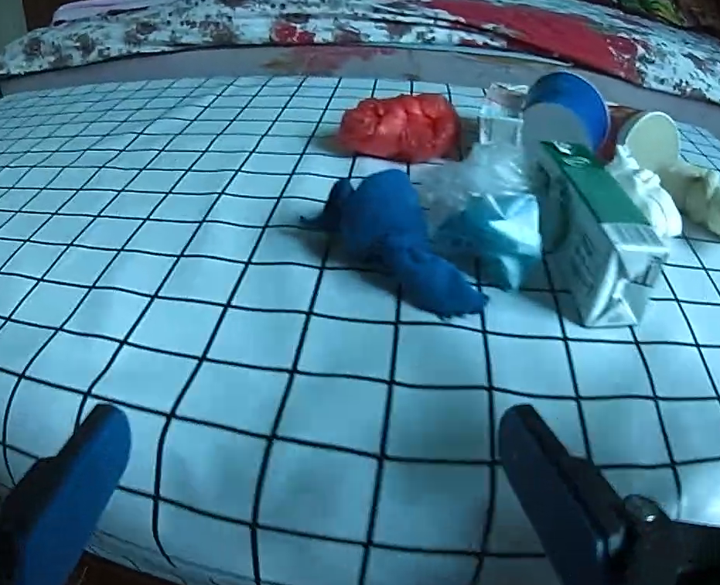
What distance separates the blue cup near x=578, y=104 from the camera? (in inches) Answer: around 12.8 in
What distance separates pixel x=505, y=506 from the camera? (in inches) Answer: around 6.5 in
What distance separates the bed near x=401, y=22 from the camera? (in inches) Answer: around 22.7 in
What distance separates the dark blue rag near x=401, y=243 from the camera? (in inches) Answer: around 9.5 in
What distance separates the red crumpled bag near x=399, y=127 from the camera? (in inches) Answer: around 14.1 in
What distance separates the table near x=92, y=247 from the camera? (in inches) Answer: around 11.1 in
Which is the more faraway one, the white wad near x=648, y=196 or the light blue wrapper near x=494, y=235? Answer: the white wad
